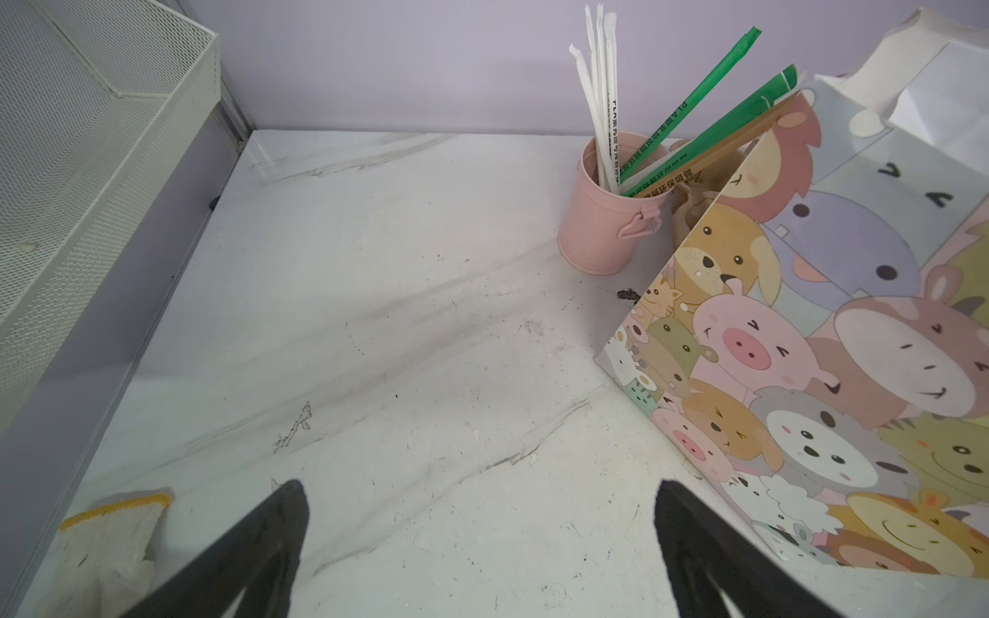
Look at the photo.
<question>Which side of the frame should the arm head for if it wants to avoid the cartoon-printed paper bag at pixel (798, 350): left or right?</question>
<answer>Left.</answer>
<question>Turn this photo upside down. Is the pink mug then to the left or right of the gripper?</question>
<answer>Left.</answer>
